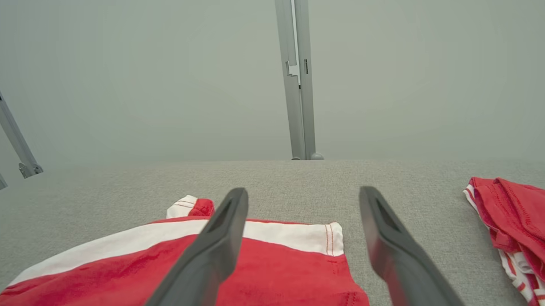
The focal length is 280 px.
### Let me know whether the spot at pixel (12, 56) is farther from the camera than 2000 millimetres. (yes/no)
No.

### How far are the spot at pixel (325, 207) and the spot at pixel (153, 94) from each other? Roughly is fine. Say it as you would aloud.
Six hundred ninety-five millimetres.

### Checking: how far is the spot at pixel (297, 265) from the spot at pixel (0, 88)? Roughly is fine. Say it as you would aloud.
One thousand two hundred thirty-three millimetres.

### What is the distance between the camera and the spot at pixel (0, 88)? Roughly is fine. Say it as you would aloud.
Nine hundred eighty-two millimetres.

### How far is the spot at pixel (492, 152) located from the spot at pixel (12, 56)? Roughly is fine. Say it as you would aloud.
One thousand four hundred twenty-five millimetres.

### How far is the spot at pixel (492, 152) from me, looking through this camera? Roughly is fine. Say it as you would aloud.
Six hundred eighty-four millimetres.

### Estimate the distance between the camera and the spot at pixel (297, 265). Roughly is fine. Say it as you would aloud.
Two hundred thirty-five millimetres.

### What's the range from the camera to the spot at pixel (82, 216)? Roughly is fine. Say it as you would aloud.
Three hundred ninety-eight millimetres.

